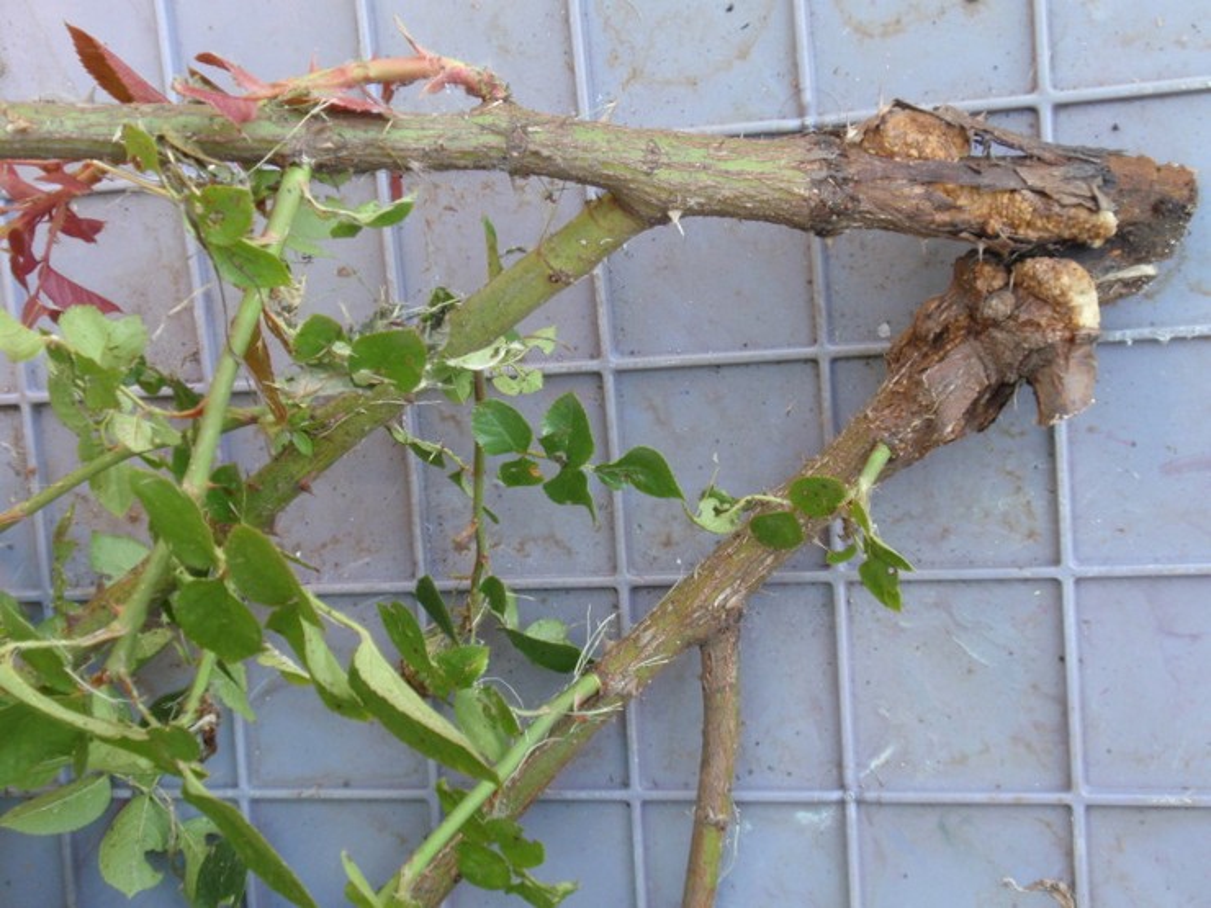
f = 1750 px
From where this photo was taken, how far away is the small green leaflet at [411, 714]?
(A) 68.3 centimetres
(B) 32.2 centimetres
B
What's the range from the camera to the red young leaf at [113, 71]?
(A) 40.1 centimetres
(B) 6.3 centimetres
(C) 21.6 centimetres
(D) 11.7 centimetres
A
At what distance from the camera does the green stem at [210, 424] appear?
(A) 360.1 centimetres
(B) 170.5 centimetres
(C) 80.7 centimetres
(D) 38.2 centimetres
D
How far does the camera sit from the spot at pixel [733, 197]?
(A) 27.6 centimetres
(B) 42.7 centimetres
B
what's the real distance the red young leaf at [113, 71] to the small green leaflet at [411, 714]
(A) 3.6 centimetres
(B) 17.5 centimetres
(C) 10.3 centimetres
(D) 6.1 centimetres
B
